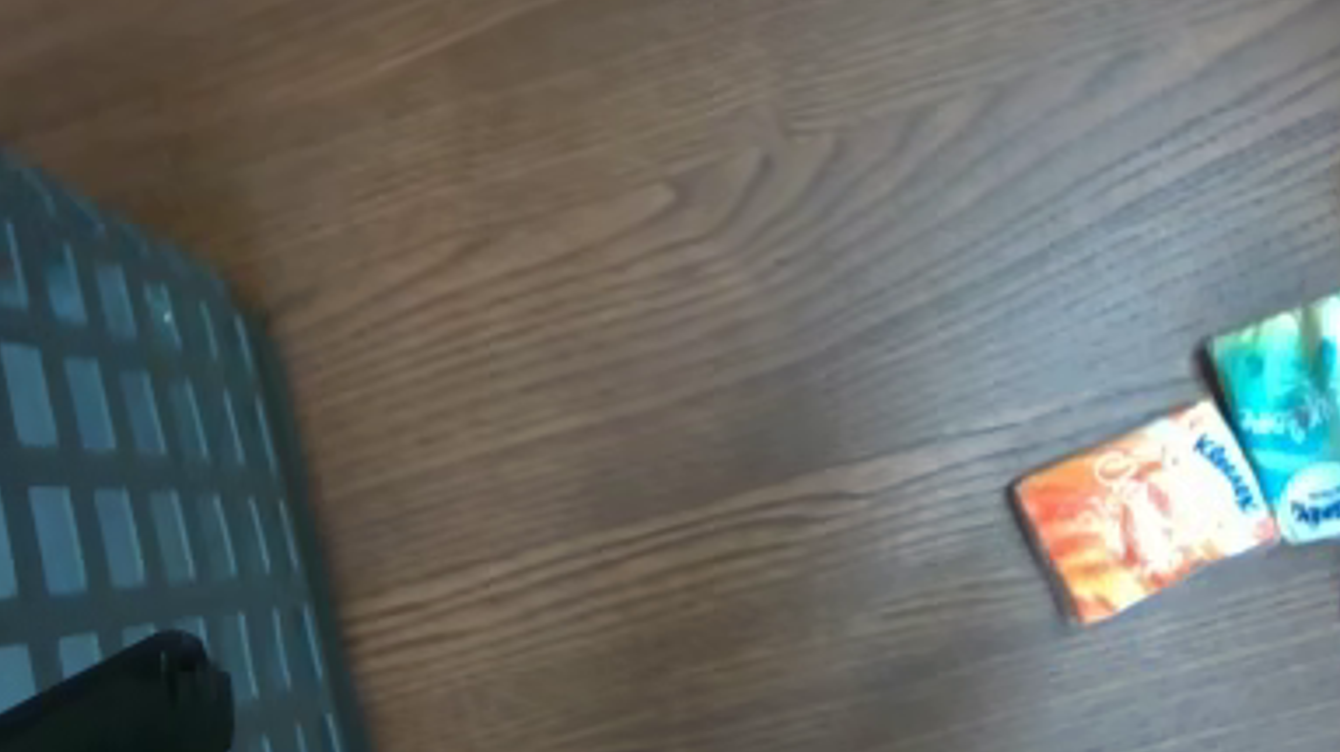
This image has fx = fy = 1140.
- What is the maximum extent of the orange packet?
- 7.2 cm
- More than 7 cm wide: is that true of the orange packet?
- no
